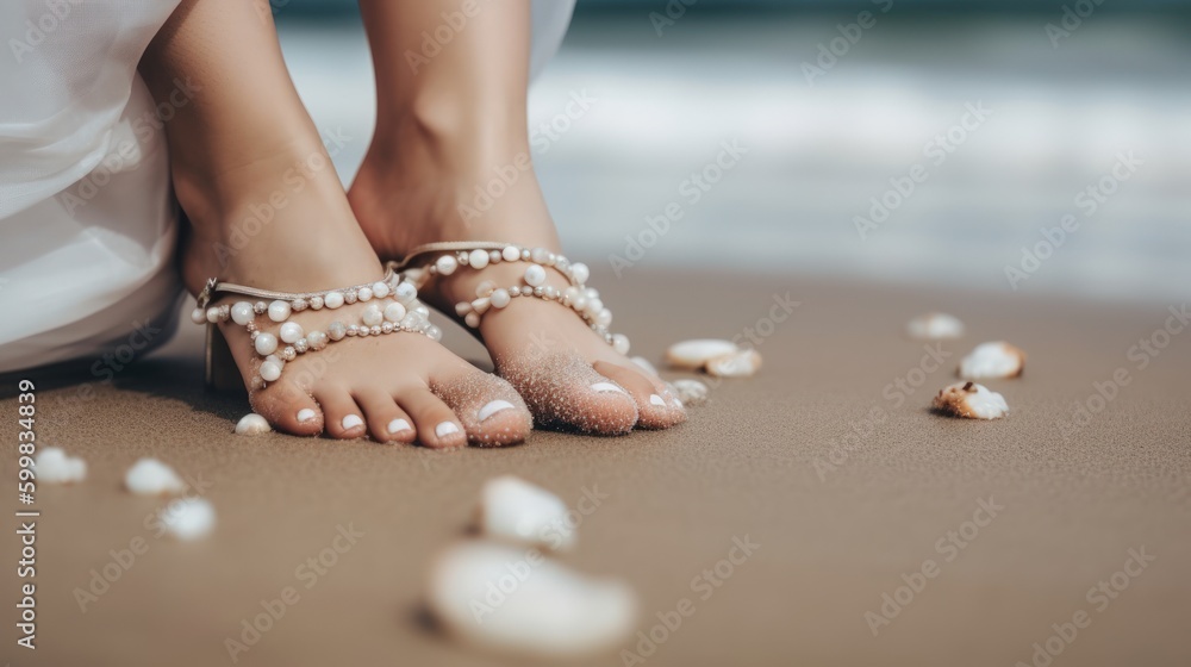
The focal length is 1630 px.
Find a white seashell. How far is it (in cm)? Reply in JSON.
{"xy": [528, 603], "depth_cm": 51.0}
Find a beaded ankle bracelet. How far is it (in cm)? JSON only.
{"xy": [300, 341], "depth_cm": 68.1}
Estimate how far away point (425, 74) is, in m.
0.756
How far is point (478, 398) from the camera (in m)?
0.663
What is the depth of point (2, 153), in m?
0.687
